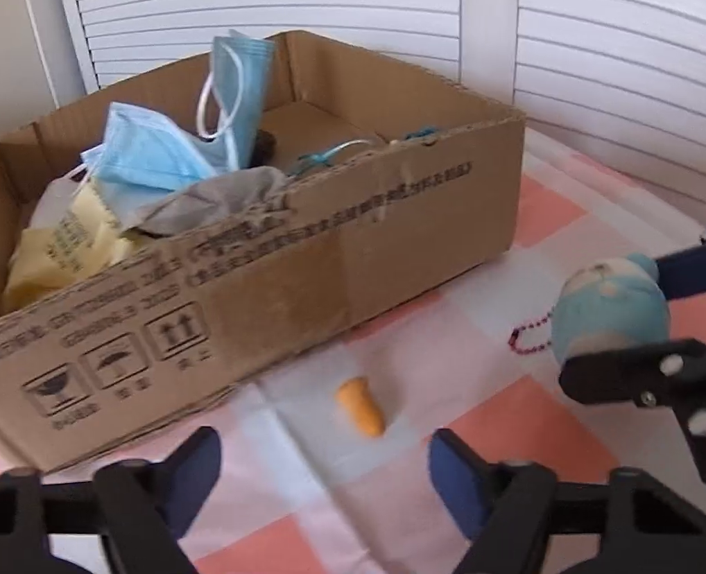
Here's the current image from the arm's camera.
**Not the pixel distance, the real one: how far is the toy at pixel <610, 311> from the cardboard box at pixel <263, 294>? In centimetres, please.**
11.9 centimetres

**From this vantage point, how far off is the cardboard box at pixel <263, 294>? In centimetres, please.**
Approximately 18.3 centimetres.

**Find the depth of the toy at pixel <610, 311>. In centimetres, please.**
The toy at pixel <610, 311> sits about 15.4 centimetres away.

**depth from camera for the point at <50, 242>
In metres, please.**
Estimated at 0.240 metres.

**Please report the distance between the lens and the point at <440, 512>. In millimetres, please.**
Roughly 163 millimetres from the viewpoint.

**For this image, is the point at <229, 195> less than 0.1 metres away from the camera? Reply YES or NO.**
NO

